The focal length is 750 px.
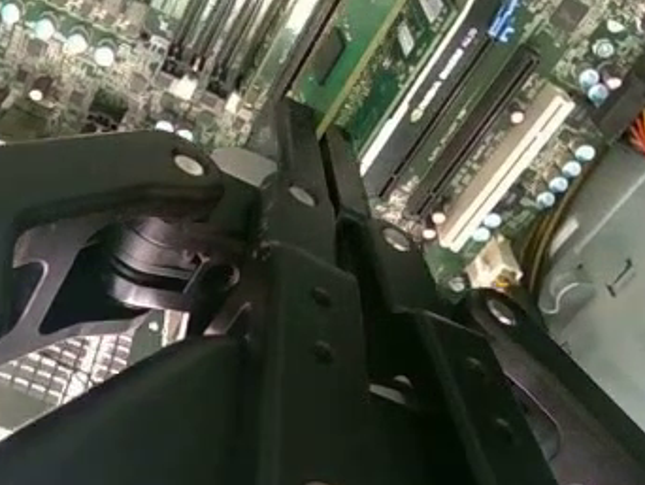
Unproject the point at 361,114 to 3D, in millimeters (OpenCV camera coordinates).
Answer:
(14, -47, 272)

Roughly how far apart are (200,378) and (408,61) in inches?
7.29

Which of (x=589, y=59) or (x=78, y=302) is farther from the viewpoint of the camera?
(x=589, y=59)

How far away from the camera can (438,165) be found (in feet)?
1.122

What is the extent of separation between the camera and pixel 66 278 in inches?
4.11

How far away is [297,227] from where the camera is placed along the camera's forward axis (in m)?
0.120

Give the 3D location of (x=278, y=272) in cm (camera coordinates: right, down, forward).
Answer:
(-0.6, 0.4, 9.7)

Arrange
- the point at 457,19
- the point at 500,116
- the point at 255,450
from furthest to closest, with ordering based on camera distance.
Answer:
1. the point at 500,116
2. the point at 457,19
3. the point at 255,450

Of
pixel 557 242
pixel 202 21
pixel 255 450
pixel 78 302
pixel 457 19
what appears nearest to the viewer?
pixel 255 450

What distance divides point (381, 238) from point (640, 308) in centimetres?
19.4

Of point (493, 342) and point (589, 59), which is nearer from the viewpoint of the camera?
point (493, 342)

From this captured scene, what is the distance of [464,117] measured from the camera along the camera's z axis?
33.1 cm

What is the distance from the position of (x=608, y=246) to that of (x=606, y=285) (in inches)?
0.70

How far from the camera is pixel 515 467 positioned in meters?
0.085

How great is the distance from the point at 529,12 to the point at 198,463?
272mm

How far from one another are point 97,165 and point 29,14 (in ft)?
0.748

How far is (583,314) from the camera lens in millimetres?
321

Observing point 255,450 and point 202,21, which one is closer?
point 255,450

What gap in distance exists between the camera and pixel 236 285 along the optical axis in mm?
111

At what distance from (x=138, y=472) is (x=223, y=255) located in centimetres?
5.4

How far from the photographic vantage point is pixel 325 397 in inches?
3.15

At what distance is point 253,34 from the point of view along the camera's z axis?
30.2 centimetres

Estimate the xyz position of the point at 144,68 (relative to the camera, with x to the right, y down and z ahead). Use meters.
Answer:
(-0.076, -0.074, 0.311)
